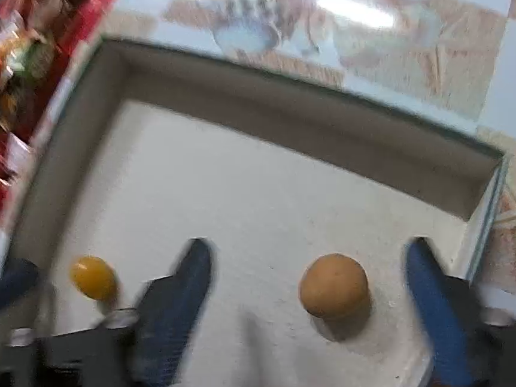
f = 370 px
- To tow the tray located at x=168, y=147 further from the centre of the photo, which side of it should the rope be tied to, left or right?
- left
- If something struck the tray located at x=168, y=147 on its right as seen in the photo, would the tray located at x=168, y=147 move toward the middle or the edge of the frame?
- the edge
